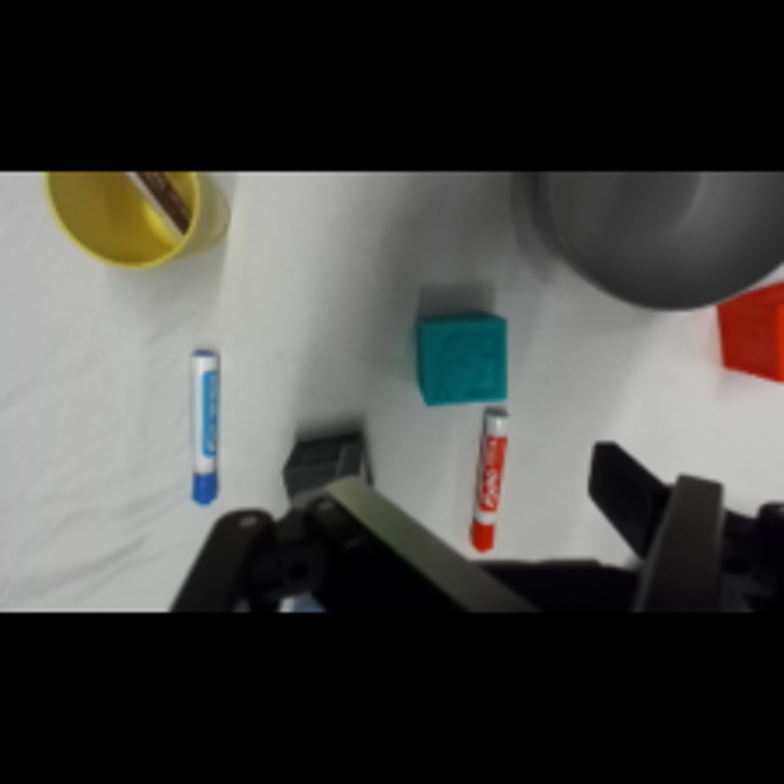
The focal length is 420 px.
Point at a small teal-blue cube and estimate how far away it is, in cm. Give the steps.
Location: (460, 358)
Edge pixels: (418, 360), (505, 360)
Apparent size = 505 - 418 = 87 px
Physical size: about 5.9 cm
Distance = focal length * physical size / apparent size = 420 * 5.9 / 87 = 28.5 cm
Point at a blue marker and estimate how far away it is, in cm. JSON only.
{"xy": [204, 383], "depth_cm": 31.8}
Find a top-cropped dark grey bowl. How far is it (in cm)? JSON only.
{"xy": [659, 239], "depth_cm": 31.1}
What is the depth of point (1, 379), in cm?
32.6
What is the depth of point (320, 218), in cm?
30.4
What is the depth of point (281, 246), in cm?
30.8
